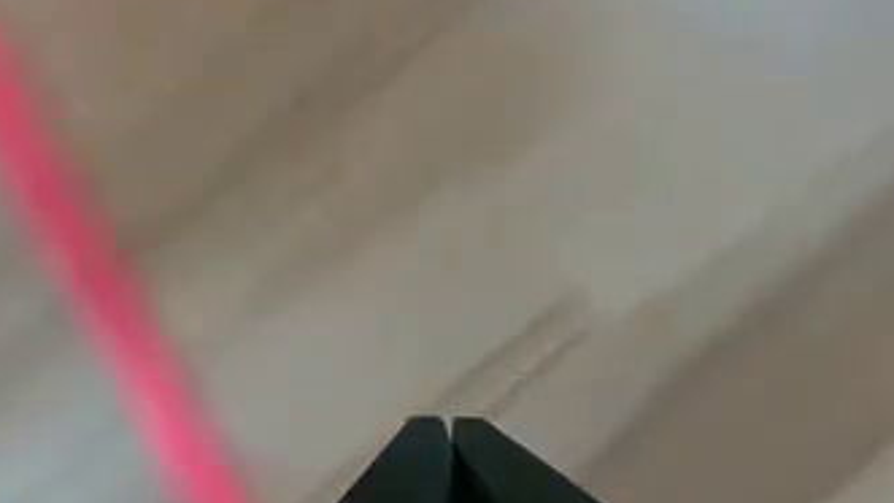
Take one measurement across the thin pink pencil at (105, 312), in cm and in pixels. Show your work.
Real span ~ 1.4 cm
Endpoints: (80, 326), (142, 292)
Apparent span = sqrt((142 - 80)**2 + (326 - 292)**2) = 71 px
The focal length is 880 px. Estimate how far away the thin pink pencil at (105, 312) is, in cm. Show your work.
Distance from the camera = focal length * real span / apparent span = 880 * 1.4 / 71 = 17.4 cm
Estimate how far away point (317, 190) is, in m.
0.165
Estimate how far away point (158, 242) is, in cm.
16.7
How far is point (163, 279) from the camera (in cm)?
16.9
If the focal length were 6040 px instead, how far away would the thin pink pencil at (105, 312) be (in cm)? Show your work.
Distance from the camera = focal length * real span / apparent span = 6040 * 1.4 / 71 = 119.1 cm
